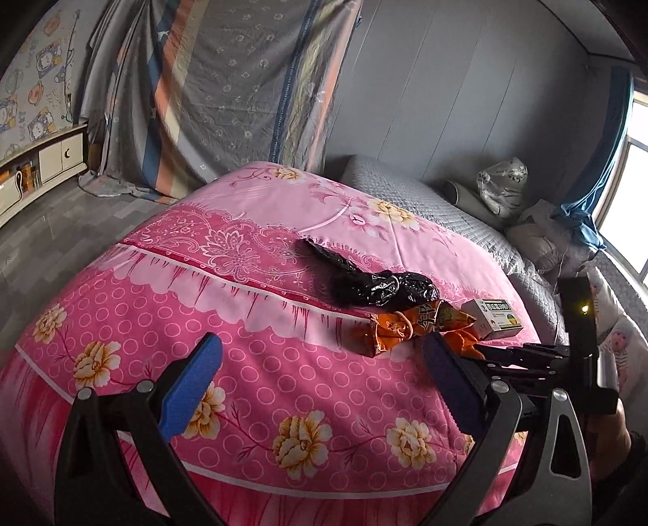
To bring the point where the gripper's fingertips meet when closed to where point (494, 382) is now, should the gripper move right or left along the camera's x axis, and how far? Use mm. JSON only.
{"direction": "right", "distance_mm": 61}

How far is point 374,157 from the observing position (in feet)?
5.769

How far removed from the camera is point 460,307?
34.2 centimetres

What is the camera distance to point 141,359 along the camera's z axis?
5.63 inches

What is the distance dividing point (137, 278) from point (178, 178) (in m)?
1.486

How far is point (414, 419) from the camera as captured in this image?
0.575ft

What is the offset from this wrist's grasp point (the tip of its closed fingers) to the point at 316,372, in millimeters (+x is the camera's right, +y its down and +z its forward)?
(-7, 56, 63)

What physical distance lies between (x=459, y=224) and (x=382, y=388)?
4.096 feet

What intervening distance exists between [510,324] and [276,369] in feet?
1.129

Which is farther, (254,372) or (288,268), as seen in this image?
(288,268)

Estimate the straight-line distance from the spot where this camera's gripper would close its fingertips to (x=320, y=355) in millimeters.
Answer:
91

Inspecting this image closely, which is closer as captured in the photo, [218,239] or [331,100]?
[218,239]

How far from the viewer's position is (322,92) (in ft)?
3.608

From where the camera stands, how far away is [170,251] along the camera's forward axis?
9.66 inches

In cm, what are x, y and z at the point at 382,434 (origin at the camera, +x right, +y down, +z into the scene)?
(4.6, 13.5, 15.8)

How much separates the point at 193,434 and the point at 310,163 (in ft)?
4.680

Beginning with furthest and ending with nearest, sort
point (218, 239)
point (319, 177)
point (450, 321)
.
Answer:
point (319, 177), point (218, 239), point (450, 321)

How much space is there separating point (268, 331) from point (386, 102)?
1.851 metres

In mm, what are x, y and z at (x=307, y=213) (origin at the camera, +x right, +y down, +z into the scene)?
(-29, -84, 416)

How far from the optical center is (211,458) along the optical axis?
0.362 feet

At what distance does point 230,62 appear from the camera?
38.32 inches

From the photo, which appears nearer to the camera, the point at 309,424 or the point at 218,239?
the point at 309,424

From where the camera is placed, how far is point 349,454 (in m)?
0.140

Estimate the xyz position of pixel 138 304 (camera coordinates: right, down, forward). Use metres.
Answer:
(-0.170, 0.038, 0.179)

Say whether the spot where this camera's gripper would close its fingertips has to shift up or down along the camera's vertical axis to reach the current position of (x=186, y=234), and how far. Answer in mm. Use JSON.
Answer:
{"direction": "up", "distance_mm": 70}

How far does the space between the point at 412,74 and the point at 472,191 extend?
1.014m

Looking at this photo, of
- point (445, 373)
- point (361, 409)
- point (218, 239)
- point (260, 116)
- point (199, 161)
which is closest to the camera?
point (445, 373)
